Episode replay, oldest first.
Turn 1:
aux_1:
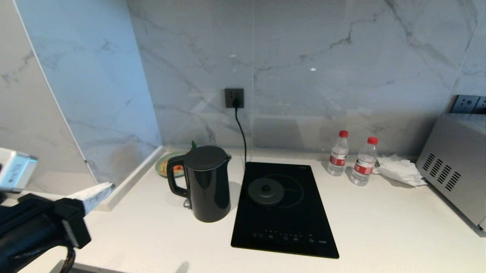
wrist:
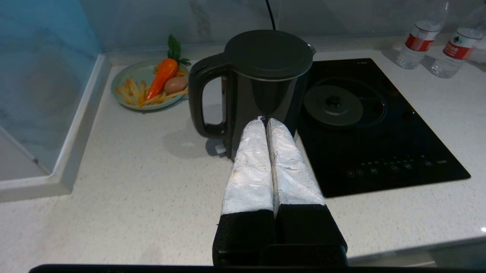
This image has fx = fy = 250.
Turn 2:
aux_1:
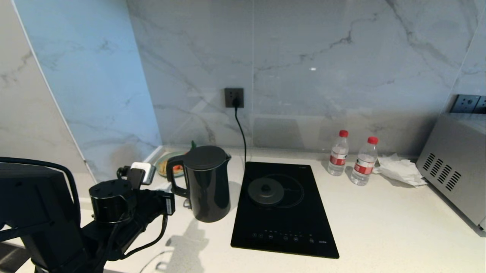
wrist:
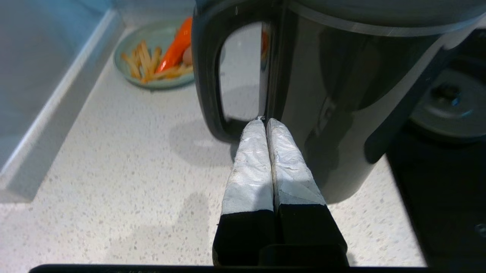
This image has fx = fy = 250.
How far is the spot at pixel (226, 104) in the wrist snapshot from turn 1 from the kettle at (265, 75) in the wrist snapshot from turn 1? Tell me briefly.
Somewhere around 99 millimetres.
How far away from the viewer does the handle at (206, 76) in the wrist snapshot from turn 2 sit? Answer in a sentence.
It's roughly 194 millimetres from the lens.
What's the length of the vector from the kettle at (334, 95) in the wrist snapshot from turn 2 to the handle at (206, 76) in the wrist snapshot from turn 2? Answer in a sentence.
The distance is about 98 millimetres.
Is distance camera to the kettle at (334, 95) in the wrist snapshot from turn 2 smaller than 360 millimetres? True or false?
True.
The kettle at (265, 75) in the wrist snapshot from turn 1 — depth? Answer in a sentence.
I'd say 338 millimetres.
